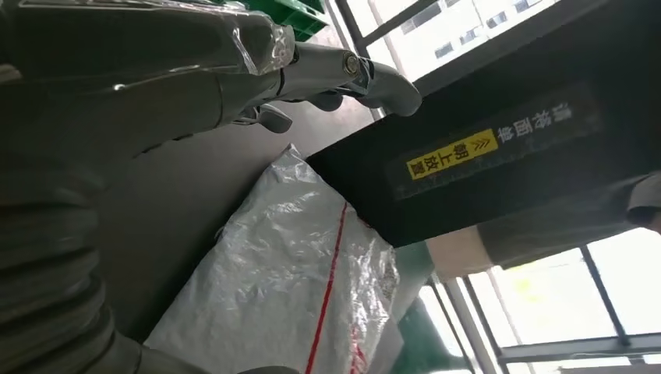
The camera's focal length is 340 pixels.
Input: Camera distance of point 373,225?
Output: 0.369 metres
